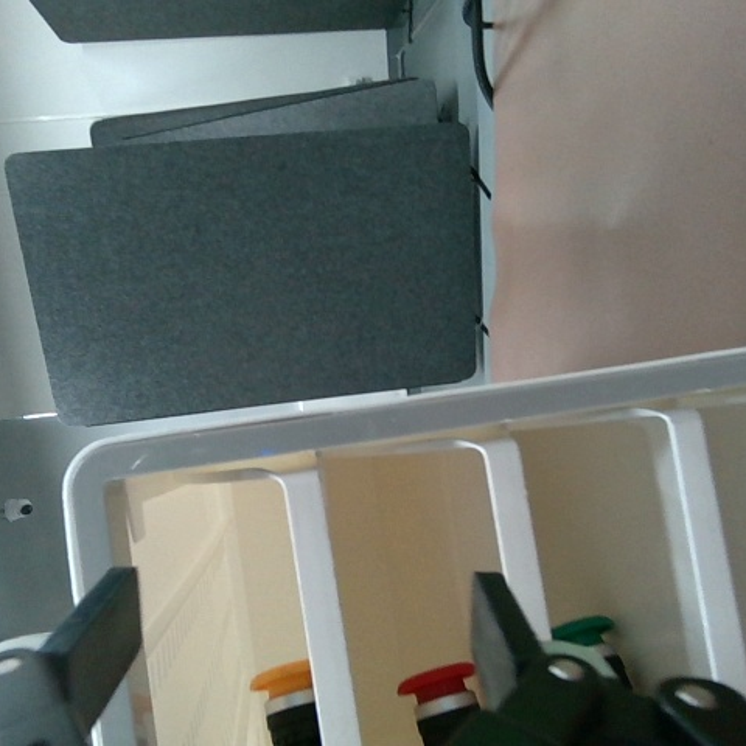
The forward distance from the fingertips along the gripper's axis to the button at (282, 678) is 0.089 meters.
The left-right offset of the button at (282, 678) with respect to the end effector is 0.016 meters to the left.
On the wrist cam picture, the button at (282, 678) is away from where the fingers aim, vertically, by 0.075 meters down.
